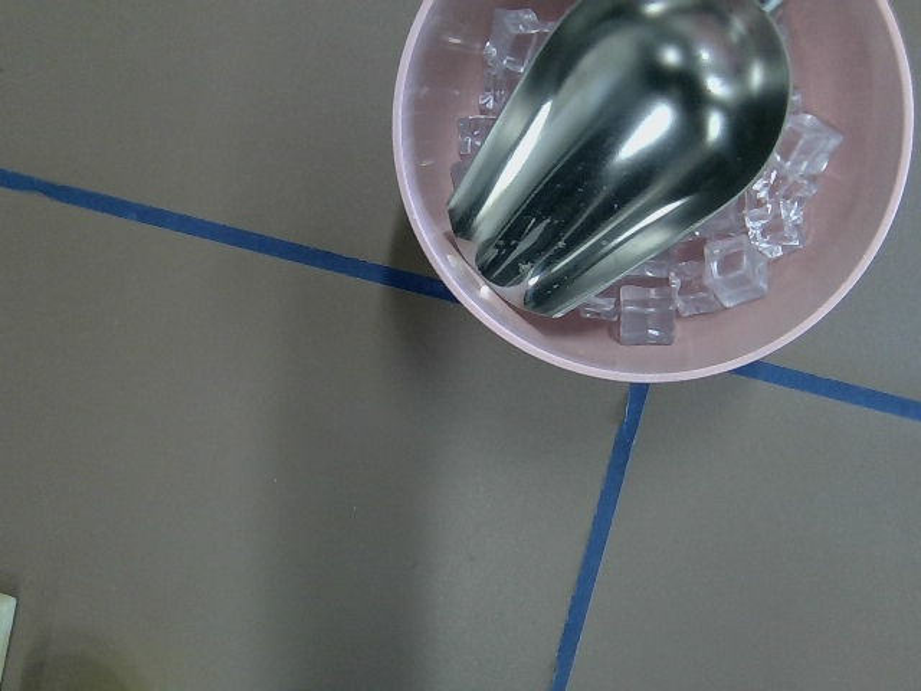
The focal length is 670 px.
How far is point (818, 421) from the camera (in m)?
0.354
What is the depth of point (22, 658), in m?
0.382
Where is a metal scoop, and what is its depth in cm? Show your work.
Position in the image: (643, 115)
Edges: (546, 44), (691, 229)
Apparent size = √((691 - 546)² + (229 - 44)²) = 235 px
Physical size ≈ 9.5 cm
Distance from the camera = focal length · physical size / apparent size = 670 · 9.5 / 235 = 27.1 cm
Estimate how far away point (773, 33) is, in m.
0.255
